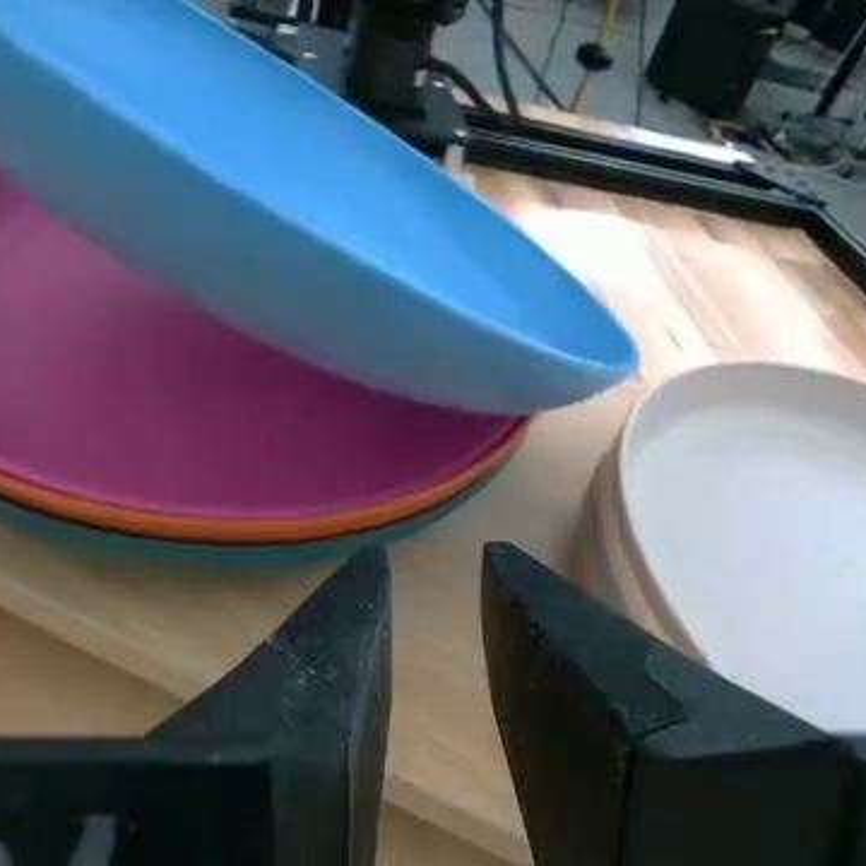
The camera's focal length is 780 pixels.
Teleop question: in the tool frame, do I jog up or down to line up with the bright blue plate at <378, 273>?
up

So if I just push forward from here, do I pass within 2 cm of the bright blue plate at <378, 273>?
no

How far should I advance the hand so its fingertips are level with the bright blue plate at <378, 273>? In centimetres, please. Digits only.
3.9

